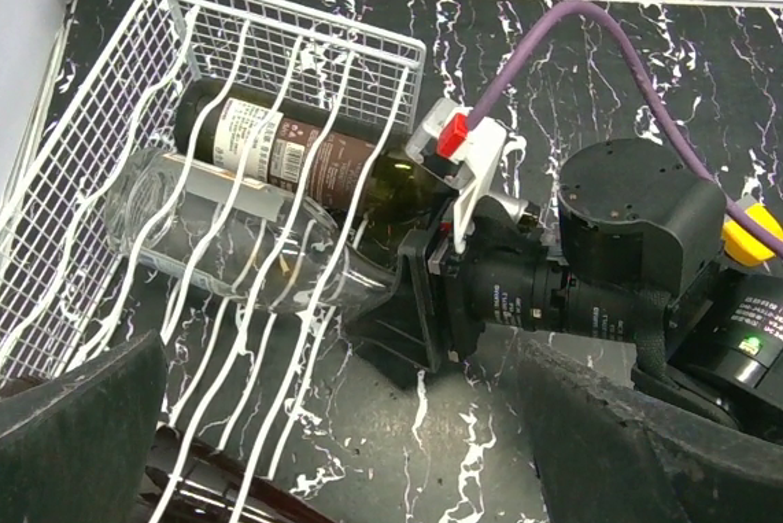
In the gripper's forward direction, the gap from the tips to the wine bottle at pixel (395,201) measures 25.6 cm.
Relative to the jaws, the side-to-side position of the wine bottle at pixel (395,201) is 4.0 cm right.
